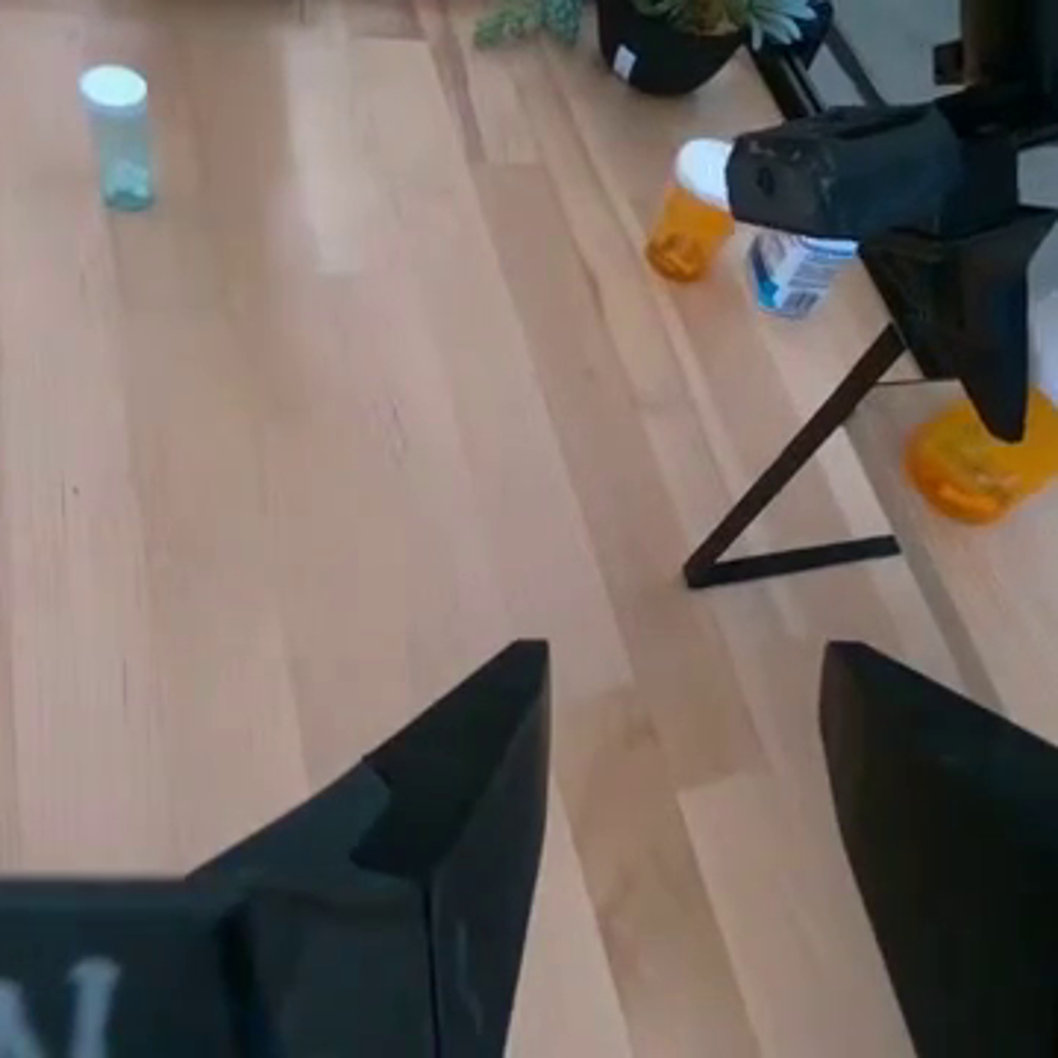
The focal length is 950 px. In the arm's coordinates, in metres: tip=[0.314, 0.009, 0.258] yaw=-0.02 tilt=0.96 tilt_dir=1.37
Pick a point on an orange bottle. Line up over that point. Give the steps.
Orange bottle: pixel (1012, 451)
Where the gripper would land: (425, 984)
Offset right in the image ≈ 0.144 m
Offset up in the image ≈ 0.133 m
Image right, in the arm's axes = (cos(yaw), sin(yaw)) = (cos(-0.02), sin(-0.02)) = (1.000, -0.020)
Image up, in the arm's axes = (-sin(yaw), cos(yaw)) = (0.020, 1.000)
Move = offset right × image right + offset up × image up = 0.144 × (1.000, -0.020) + 0.133 × (0.020, 1.000) = (0.147, 0.130) m
Goal = tip + move = (0.314, 0.009) + (0.147, 0.130) = (0.461, 0.139) m
Distance to move = √(0.147² + 0.130²) = 0.196 m
Lined up before moving (within 0.02 m)? 0.196 ≥ 0.02, so no
